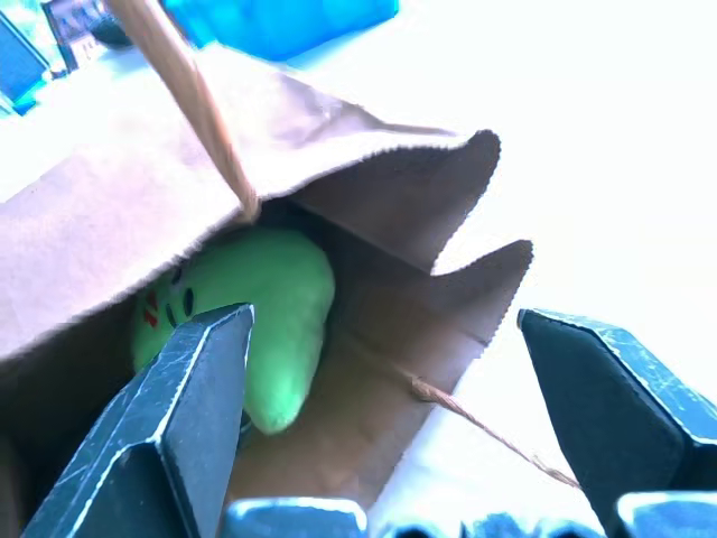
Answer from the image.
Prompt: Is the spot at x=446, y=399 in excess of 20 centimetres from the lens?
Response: no

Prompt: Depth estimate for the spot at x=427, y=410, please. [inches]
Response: 6.0 inches

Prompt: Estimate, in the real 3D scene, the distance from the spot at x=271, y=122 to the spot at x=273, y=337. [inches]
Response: 2.9 inches

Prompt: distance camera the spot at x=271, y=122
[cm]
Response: 15.5 centimetres

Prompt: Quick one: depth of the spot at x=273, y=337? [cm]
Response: 14.6 centimetres

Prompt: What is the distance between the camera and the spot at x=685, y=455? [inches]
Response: 2.3 inches

